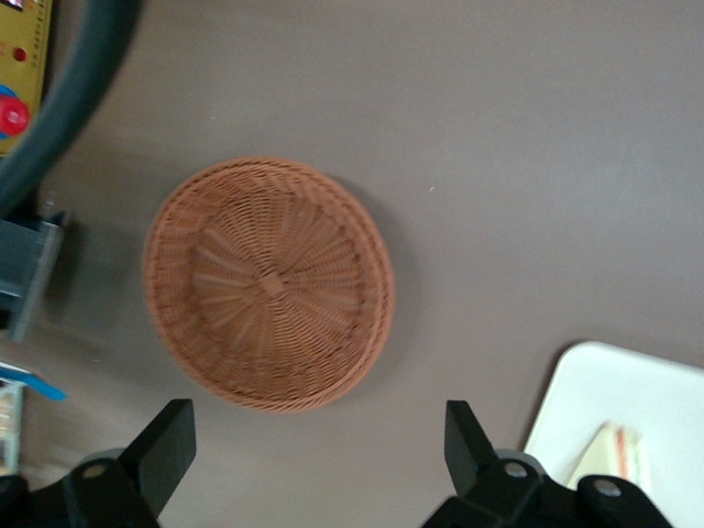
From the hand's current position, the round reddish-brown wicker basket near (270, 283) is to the left.
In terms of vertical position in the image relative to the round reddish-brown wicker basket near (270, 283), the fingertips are further down.
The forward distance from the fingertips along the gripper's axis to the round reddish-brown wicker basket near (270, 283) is 0.35 metres.
